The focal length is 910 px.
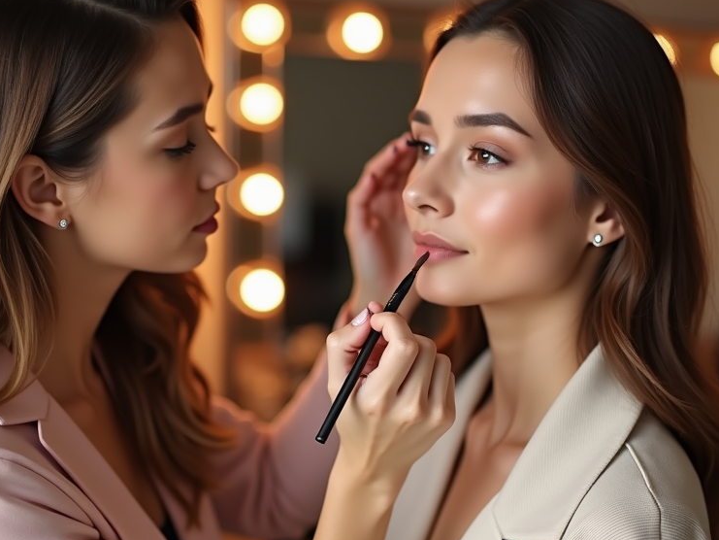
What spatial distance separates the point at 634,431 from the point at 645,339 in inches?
5.3

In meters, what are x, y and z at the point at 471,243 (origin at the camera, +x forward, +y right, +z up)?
(1.06, 0.13, 0.03)

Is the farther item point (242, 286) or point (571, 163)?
point (242, 286)

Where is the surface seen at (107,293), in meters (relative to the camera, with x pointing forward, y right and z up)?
(1.17, -0.33, -0.03)

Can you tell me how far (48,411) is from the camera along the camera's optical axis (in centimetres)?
103

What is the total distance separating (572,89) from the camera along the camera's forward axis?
1.03 meters

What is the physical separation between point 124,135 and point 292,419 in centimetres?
57

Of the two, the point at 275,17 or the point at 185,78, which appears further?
the point at 275,17

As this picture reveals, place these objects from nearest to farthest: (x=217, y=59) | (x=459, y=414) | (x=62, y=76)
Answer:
(x=62, y=76) < (x=459, y=414) < (x=217, y=59)

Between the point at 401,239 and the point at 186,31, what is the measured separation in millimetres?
463

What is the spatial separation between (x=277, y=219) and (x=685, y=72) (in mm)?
1134

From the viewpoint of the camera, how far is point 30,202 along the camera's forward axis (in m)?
1.04

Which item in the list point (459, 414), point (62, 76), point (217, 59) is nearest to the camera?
point (62, 76)

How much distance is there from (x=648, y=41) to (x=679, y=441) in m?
0.48

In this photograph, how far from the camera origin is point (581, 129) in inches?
40.7

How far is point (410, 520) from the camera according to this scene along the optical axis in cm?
120

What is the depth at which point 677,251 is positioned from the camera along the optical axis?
112cm

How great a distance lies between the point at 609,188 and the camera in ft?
3.41

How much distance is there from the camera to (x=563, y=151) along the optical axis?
1.04m

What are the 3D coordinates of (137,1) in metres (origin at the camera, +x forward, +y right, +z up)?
(1.06, -0.26, 0.32)

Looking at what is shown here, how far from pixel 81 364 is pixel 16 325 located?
0.23 metres

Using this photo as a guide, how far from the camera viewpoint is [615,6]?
43.4 inches
